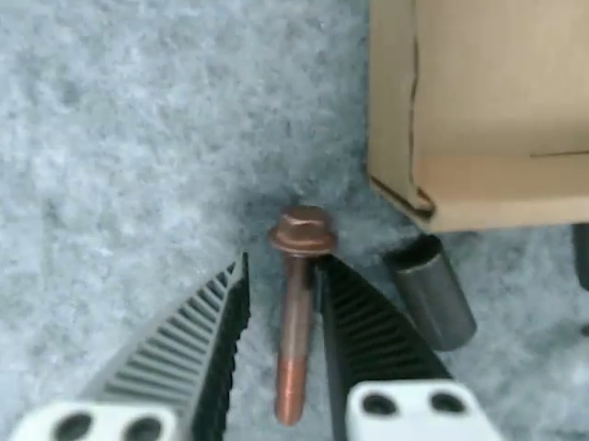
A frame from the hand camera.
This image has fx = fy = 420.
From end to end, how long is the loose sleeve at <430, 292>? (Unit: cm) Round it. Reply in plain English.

End to end, the loose sleeve at <430, 292> spans about 4 cm.

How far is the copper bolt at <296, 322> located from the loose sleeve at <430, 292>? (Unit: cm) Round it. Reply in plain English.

The copper bolt at <296, 322> and the loose sleeve at <430, 292> are 4 cm apart.

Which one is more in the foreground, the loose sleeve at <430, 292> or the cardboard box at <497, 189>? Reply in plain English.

Looking at the loose sleeve at <430, 292> and the cardboard box at <497, 189>, the camera sits closer to the cardboard box.

